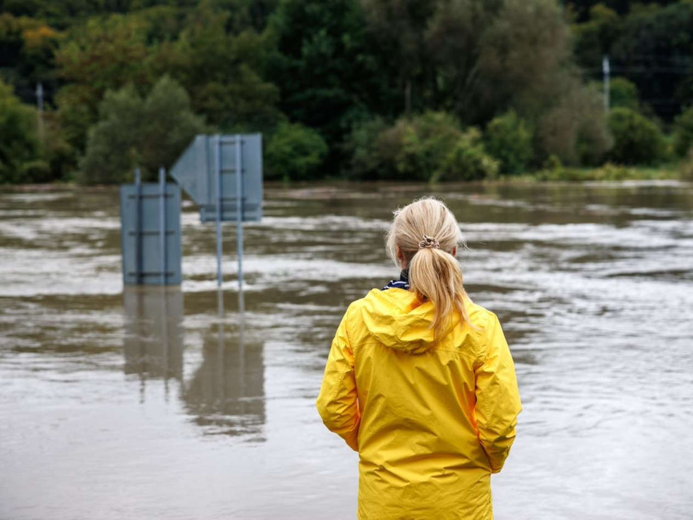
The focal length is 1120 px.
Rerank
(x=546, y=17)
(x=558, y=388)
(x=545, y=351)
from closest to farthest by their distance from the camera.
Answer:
(x=558, y=388) < (x=545, y=351) < (x=546, y=17)

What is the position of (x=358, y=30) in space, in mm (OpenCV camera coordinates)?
(736, -13690, 66812)

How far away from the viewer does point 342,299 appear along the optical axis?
12.9 meters

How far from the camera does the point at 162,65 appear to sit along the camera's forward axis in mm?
66812

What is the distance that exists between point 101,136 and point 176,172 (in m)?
45.4

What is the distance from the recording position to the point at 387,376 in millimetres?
3396

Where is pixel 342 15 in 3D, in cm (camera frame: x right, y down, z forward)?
(-21, -1474, 6744)

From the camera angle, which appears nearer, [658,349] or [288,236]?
[658,349]

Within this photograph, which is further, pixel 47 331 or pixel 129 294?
pixel 129 294

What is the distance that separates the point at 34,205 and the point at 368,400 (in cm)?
3346

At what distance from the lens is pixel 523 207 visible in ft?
104

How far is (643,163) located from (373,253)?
54633mm

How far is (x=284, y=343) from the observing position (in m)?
9.98

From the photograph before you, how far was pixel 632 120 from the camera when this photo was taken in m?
69.2

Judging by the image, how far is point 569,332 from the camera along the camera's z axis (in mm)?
10422

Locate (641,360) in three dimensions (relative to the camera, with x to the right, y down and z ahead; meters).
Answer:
(2.38, 0.81, 9.04)

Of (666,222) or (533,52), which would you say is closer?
(666,222)

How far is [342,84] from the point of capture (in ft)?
226

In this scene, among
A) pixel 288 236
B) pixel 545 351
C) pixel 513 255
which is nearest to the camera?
pixel 545 351

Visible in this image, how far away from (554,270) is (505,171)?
44.9 metres

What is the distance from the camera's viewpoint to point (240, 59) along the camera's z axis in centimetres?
6800

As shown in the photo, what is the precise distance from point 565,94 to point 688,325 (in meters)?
54.2

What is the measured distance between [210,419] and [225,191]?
6611mm
